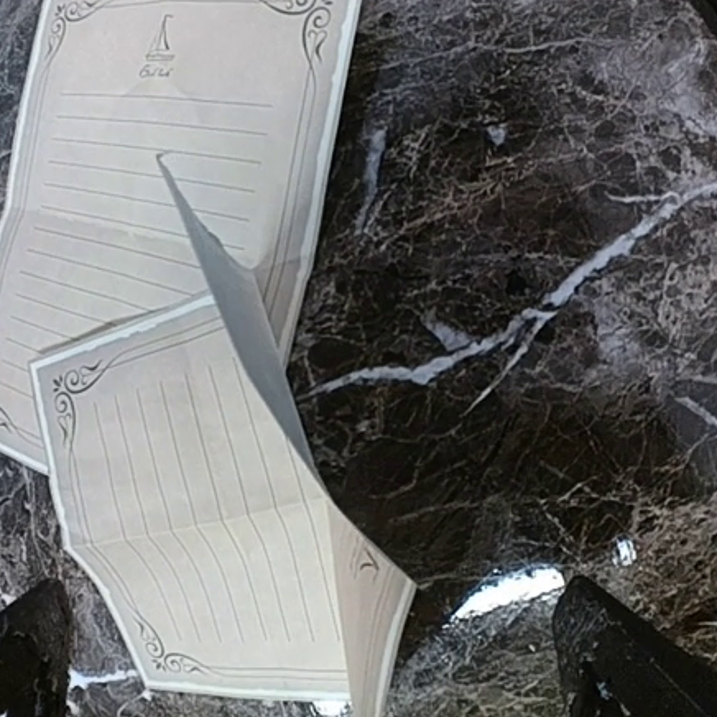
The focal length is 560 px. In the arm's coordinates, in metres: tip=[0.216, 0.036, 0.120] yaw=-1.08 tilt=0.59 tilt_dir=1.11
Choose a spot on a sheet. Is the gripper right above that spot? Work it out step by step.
Sheet: pixel (212, 66)
Spot straight below the gripper: (428, 481)
Offset right in the image ≈ -0.091 m
Offset up in the image ≈ 0.174 m
Image right, in the arm's axes = (cos(yaw), sin(yaw)) = (cos(-1.08), sin(-1.08)) = (0.471, -0.882)
Image up, in the arm's axes = (-sin(yaw), cos(yaw)) = (0.882, 0.471)
Move = offset right × image right + offset up × image up = -0.091 × (0.471, -0.882) + 0.174 × (0.882, 0.471) = (0.111, 0.162) m
New position = tip + move = (0.216, 0.036) + (0.111, 0.162) = (0.327, 0.198) m
Distance to move = √(0.111² + 0.162²) = 0.196 m
Lined up (within 0.02 m)? 0.196 ≥ 0.02, so no
